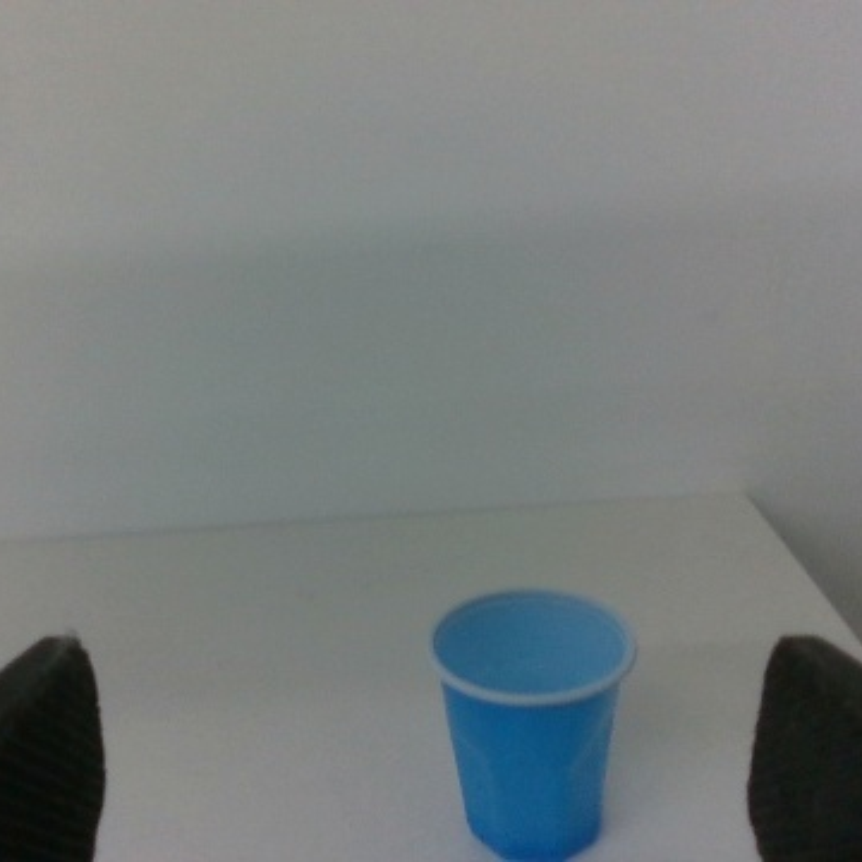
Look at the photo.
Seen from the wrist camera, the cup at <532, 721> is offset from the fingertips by 1.8 in to the right.
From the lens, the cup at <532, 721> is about 13.6 in away.
